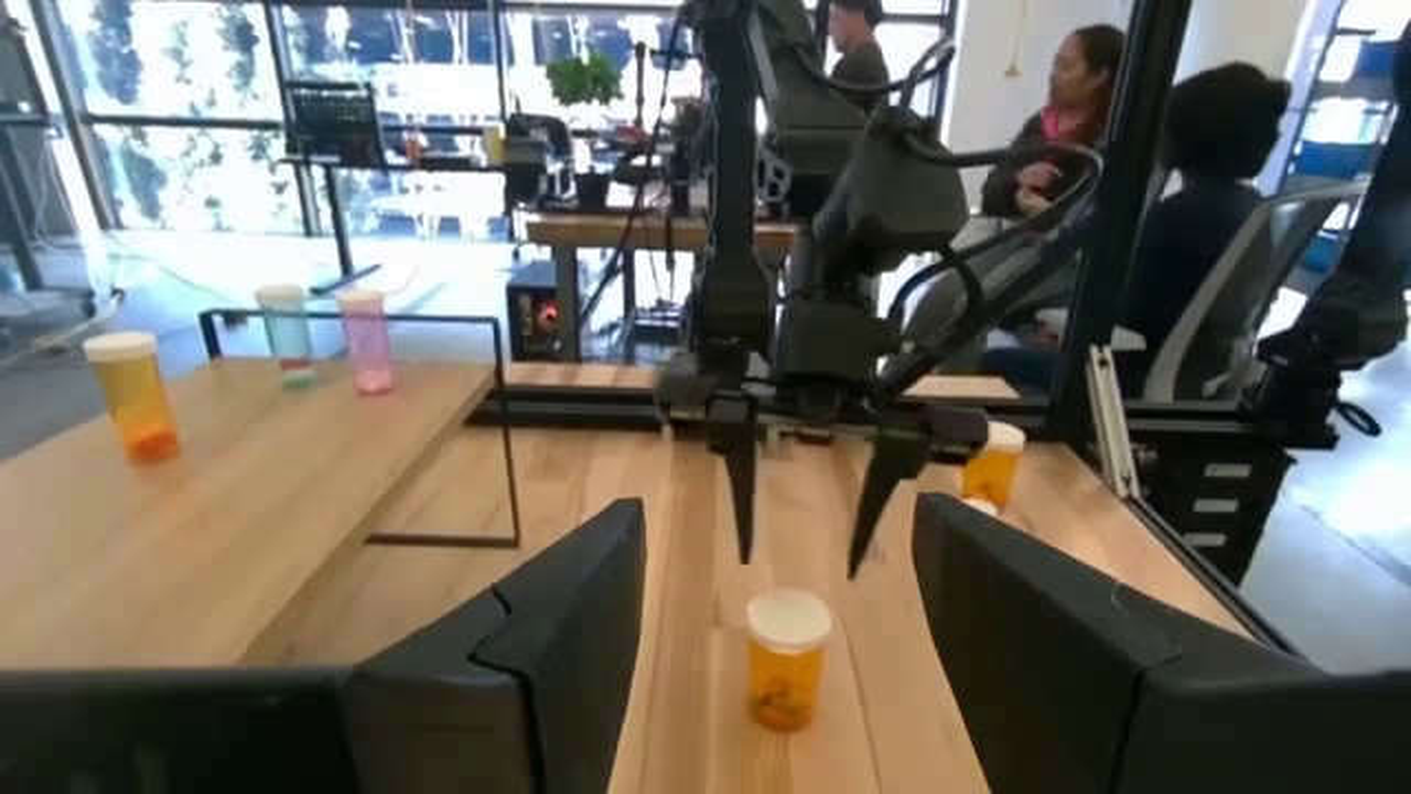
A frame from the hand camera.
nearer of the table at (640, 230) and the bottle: The bottle.
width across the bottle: 41mm.
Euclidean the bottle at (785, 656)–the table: 1755mm.
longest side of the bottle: 78mm.
